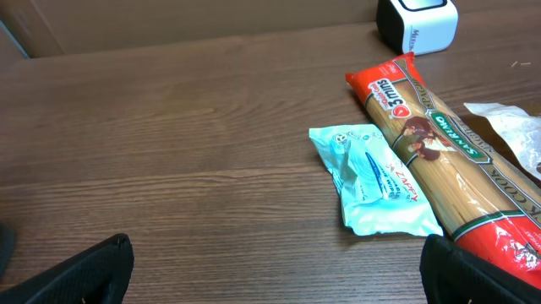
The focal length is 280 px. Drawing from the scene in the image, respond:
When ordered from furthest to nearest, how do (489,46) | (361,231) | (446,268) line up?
(489,46)
(361,231)
(446,268)

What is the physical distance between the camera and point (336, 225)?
0.821 feet

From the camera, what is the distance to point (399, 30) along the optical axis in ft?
1.406

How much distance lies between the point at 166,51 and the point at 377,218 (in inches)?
20.59

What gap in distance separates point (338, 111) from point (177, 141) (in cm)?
21.6

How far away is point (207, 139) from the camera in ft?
1.155

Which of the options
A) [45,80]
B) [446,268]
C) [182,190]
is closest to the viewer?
[446,268]

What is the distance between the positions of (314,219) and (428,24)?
1.185 feet

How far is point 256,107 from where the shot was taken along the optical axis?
0.391 meters

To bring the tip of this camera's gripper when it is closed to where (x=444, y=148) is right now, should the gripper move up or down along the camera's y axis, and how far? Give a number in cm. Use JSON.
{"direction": "up", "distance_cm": 3.8}

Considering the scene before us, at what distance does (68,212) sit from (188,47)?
15.54 inches

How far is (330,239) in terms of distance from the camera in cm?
24.2

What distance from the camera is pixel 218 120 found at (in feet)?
1.244

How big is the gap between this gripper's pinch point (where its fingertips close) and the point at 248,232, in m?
0.165

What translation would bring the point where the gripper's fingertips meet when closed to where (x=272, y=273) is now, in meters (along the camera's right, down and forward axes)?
(0.002, 0.066, 0.131)

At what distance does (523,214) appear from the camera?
0.203 meters

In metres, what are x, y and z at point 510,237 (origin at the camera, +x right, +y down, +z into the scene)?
(0.170, 0.060, 0.193)

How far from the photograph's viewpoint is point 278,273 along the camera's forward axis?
226 millimetres

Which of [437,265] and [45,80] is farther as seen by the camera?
[45,80]

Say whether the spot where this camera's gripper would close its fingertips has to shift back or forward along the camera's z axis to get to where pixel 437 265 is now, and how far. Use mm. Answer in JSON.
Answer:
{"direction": "back", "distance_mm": 18}

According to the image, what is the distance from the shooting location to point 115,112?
41.9 centimetres

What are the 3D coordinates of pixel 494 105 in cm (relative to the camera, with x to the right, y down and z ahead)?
(26.3, -5.7, 32.0)

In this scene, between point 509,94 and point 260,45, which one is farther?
point 260,45

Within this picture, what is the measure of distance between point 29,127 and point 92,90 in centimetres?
10.9

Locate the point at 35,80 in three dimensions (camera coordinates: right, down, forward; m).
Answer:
(-0.459, -0.141, 0.527)

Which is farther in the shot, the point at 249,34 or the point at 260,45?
the point at 249,34

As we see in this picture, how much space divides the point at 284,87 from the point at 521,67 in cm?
34.6
